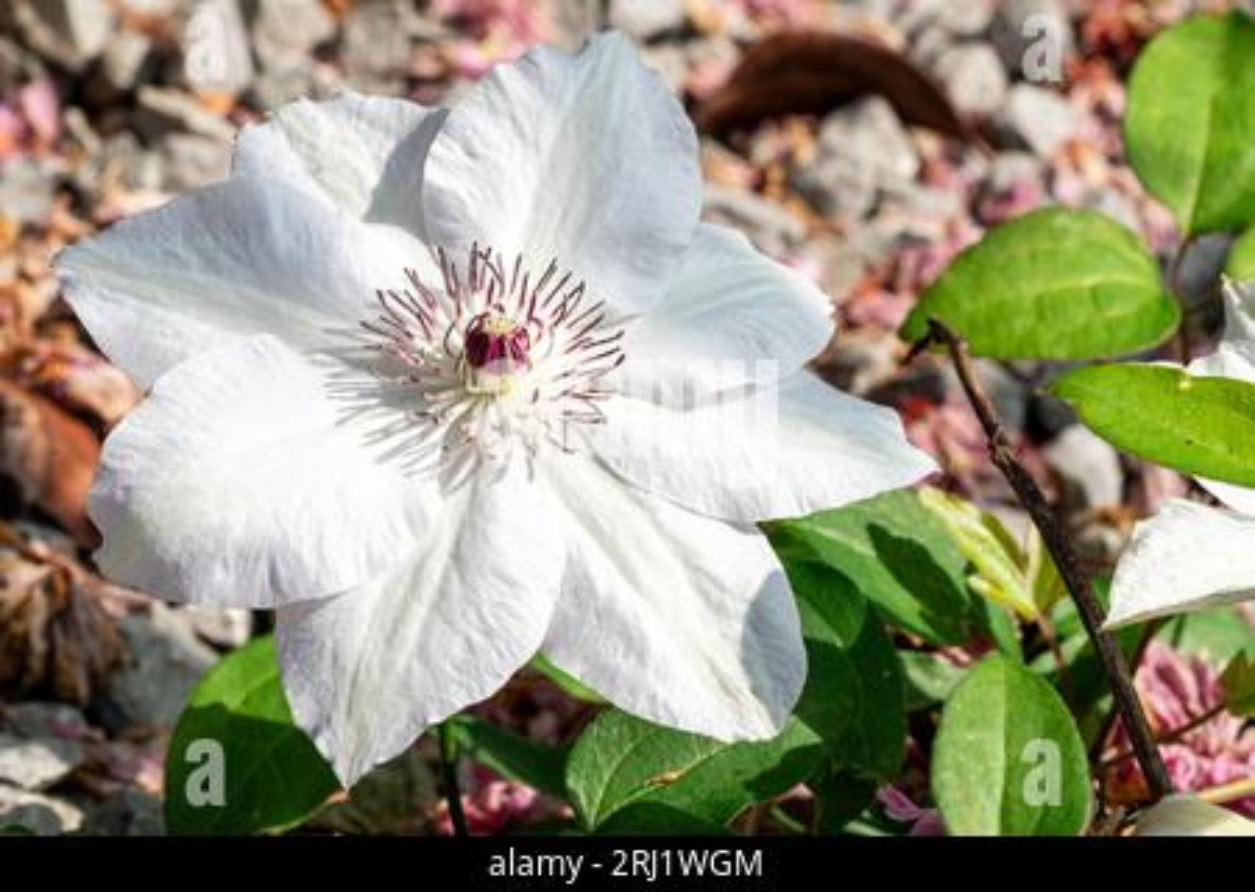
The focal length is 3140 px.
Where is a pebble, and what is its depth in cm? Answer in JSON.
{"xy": [157, 667], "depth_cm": 63.8}
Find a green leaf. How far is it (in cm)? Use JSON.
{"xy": [1052, 291], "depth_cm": 55.2}
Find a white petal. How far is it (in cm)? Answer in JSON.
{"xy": [230, 274], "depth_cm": 47.3}
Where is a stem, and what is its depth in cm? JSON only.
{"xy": [1063, 558], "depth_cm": 48.5}
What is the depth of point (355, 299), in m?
0.48
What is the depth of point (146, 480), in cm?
45.4
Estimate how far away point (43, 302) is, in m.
0.75
